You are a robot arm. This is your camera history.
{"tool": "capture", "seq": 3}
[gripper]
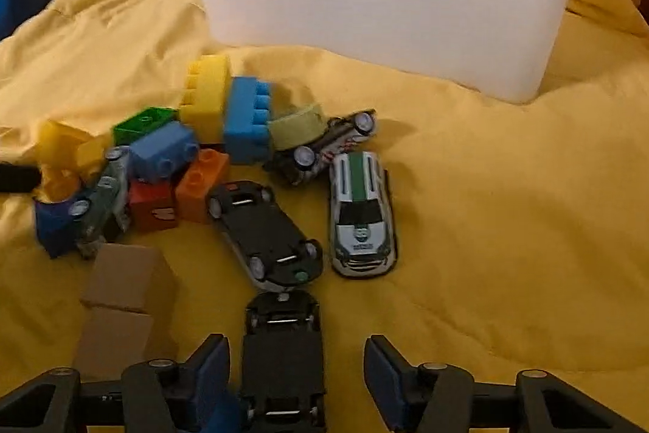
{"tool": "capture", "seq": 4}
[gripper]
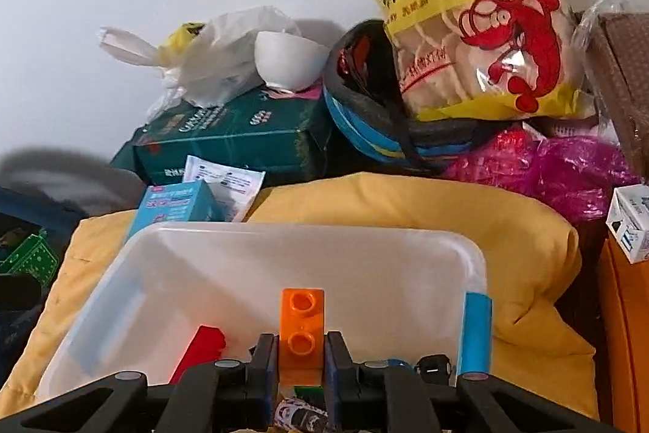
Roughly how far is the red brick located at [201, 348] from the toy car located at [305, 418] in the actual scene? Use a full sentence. Taking depth into account, the red brick located at [201, 348] and the toy car located at [305, 418] are 0.132 m apart.
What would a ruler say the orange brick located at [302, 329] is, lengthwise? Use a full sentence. In real life, the orange brick located at [302, 329] is about 0.030 m long.
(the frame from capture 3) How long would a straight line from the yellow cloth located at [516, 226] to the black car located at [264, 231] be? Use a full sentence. In the real scene, the yellow cloth located at [516, 226] and the black car located at [264, 231] are separated by 0.116 m, point to point.
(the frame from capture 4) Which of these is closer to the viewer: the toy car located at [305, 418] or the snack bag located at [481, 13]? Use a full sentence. In the comparison between the toy car located at [305, 418] and the snack bag located at [481, 13], the closer to the camera is the toy car.
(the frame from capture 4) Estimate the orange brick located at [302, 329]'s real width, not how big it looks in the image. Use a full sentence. The true width of the orange brick located at [302, 329] is 0.014 m.
